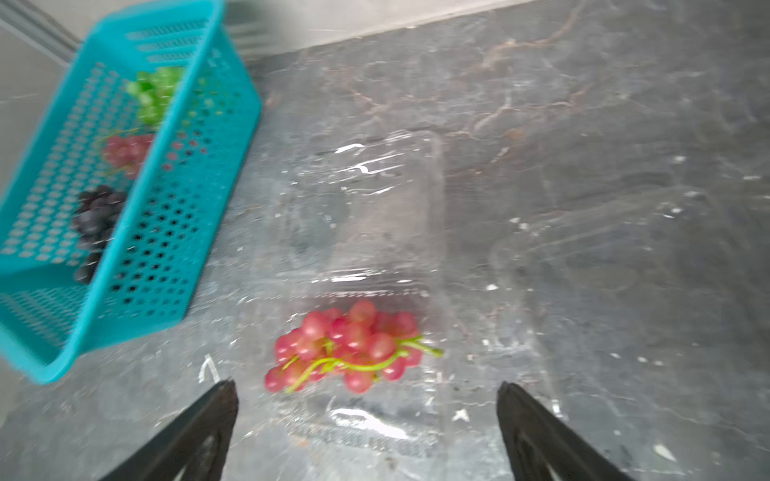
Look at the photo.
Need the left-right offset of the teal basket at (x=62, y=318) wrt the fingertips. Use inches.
12.4 inches left.
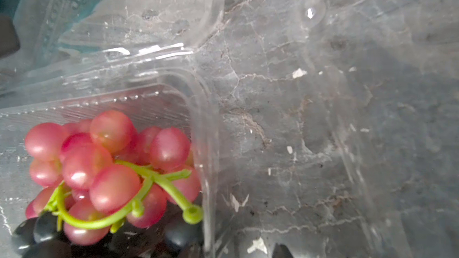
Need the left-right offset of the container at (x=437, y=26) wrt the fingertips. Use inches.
3.5 inches right.
